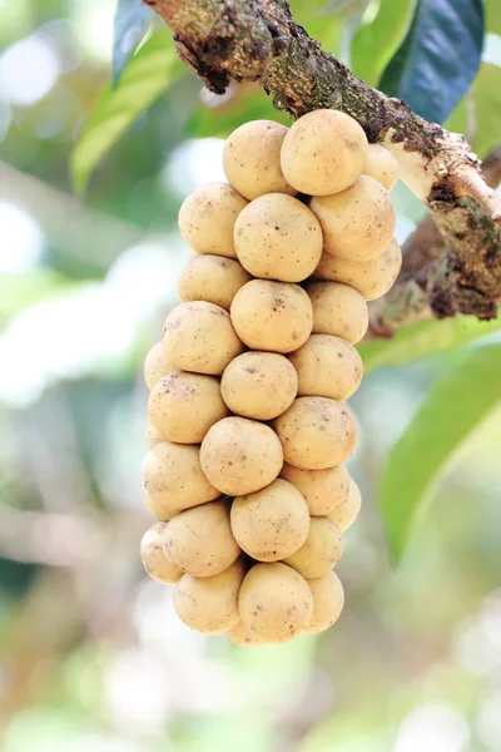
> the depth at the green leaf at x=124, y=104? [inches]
27.1 in.
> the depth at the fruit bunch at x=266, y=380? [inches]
16.9 in.
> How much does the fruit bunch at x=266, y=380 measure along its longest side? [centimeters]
17.9 cm.
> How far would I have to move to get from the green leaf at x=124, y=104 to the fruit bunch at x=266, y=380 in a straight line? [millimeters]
307 mm.
